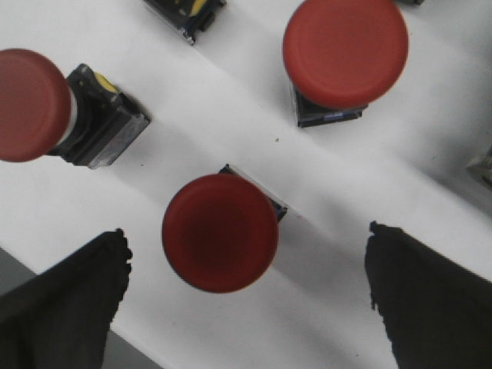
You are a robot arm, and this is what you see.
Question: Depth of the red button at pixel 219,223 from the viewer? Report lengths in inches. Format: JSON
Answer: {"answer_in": 5}

